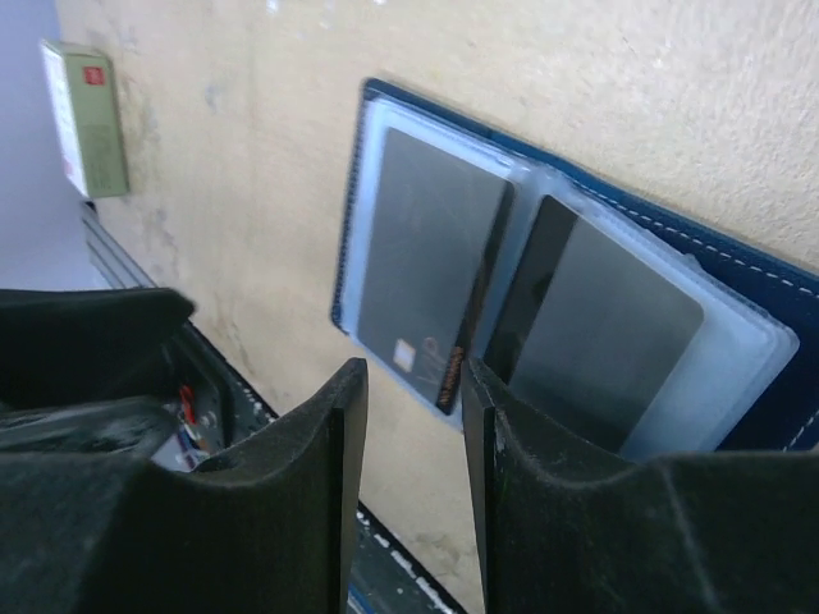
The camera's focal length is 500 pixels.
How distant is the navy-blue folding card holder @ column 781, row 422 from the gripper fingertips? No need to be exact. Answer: Roughly 0.09 m.
